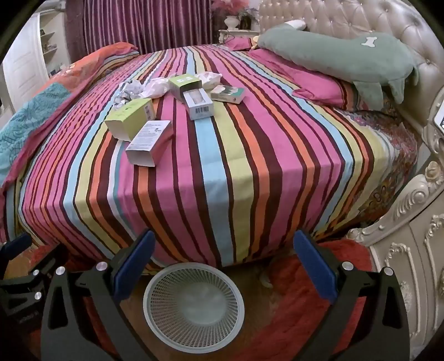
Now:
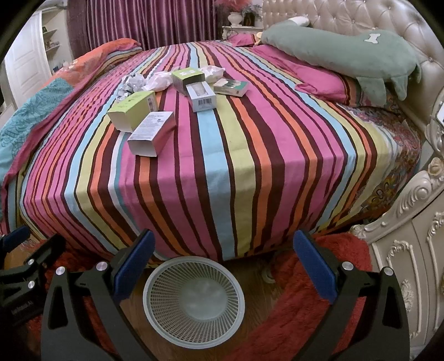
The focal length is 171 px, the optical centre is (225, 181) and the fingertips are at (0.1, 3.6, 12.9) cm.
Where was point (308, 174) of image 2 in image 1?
[306, 181]
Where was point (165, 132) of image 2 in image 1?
[163, 142]
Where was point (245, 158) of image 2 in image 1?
[243, 167]
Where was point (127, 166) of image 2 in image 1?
[125, 175]
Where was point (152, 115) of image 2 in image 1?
[149, 124]
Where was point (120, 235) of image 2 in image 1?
[119, 243]
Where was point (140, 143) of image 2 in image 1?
[138, 153]
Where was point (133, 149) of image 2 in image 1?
[131, 159]
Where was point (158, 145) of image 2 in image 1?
[156, 155]
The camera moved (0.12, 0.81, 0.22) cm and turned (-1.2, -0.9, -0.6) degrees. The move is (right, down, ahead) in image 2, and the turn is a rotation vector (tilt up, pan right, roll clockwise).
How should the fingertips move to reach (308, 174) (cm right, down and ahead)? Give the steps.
In image 1: (306, 181)
Lens distortion: small
With the camera's turn undone = (306, 181) rotated by (1.2, 0.9, 0.6) degrees = (309, 178)
Disparity in y = 178 - 174 = 4 px, too small to triangulate
Depth ~ 24.9 cm
Right of the camera ~ 13.3 cm
Down from the camera ~ -1.2 cm
From the fingertips = (right, down, depth) - fingertips = (13.3, -1.2, 24.9) - (0.1, 3.6, 12.9) = (13.2, -4.8, 12.0) cm
Is that point where the fingertips would close? no
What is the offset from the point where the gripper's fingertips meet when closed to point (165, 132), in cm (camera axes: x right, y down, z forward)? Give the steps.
In image 1: (163, 142)
Lens distortion: small
With the camera's turn undone = (163, 142) rotated by (1.2, 0.9, 0.6) degrees = (166, 138)
Disparity in y = 138 - 132 = 6 px, too small to triangulate
Depth ~ 24.0 cm
Right of the camera ~ -9.1 cm
Down from the camera ~ -7.5 cm
From the fingertips = (right, down, depth) - fingertips = (-9.1, -7.5, 24.0) - (0.1, 3.6, 12.9) = (-9.2, -11.1, 11.1) cm
Is that point where the fingertips would close? no
